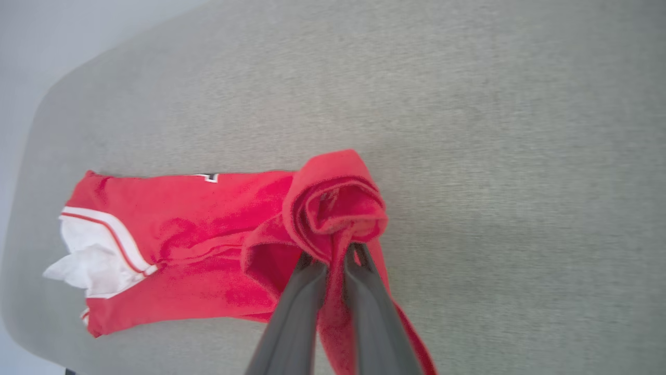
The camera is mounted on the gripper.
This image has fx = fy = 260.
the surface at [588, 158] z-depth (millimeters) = 153
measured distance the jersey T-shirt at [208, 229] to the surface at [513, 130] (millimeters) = 240
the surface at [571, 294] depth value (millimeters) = 145
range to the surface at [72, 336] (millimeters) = 323
